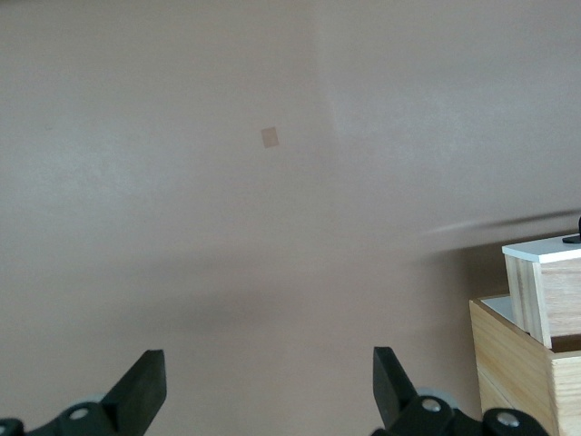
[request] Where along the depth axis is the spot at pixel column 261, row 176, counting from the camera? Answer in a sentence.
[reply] From where the picture was taken, the spot at pixel column 261, row 176 is about 22.6 inches away.
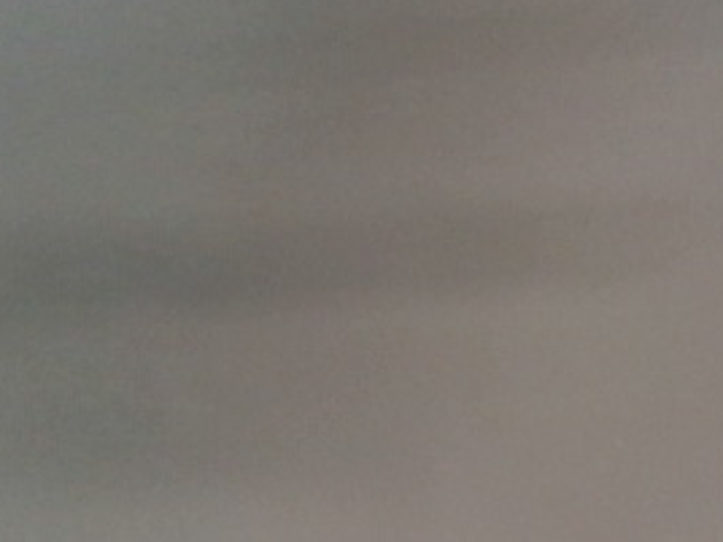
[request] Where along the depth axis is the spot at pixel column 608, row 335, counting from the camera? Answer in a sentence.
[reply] From where the picture was taken, the spot at pixel column 608, row 335 is about 18.0 inches away.
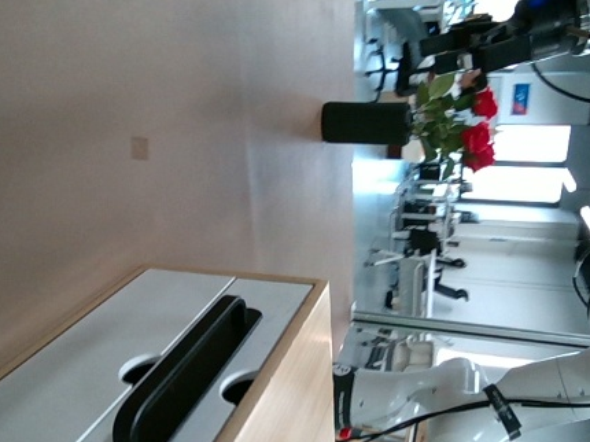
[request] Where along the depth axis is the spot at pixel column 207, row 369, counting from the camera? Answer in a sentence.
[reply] From where the picture was taken, the spot at pixel column 207, row 369 is about 14.4 inches away.
